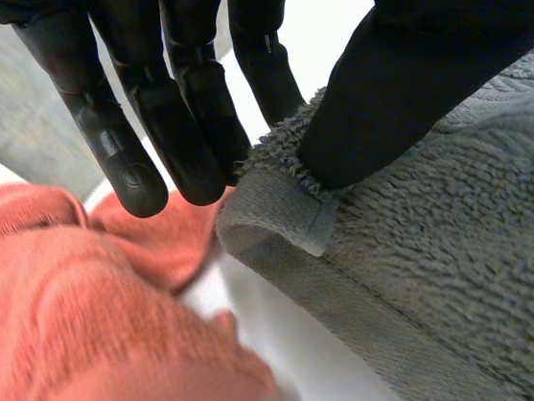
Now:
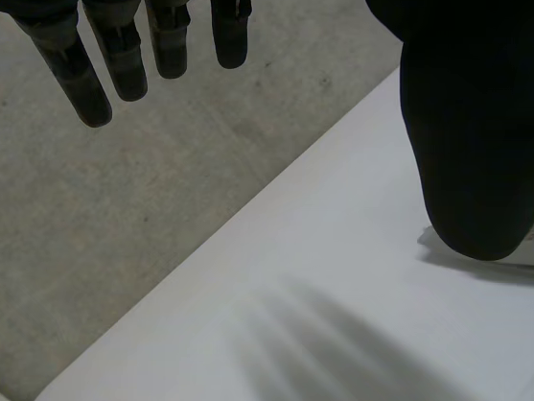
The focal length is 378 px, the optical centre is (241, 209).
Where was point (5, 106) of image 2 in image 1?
out of view
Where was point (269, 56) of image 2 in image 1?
out of view
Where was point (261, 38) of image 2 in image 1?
out of view
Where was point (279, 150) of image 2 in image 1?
out of view
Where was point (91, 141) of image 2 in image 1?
out of view
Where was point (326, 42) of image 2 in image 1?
out of view
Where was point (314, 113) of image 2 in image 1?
out of view
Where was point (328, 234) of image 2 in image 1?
out of view
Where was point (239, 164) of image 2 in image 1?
out of view
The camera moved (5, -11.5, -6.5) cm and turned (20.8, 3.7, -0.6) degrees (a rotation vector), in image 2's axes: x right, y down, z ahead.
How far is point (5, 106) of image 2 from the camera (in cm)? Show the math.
Match in image 1: out of view, so can't triangulate
Depth by eye ≈ 56.6 cm
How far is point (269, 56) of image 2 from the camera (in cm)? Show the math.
Match in image 1: out of view, so can't triangulate
Depth by eye ≈ 67.9 cm
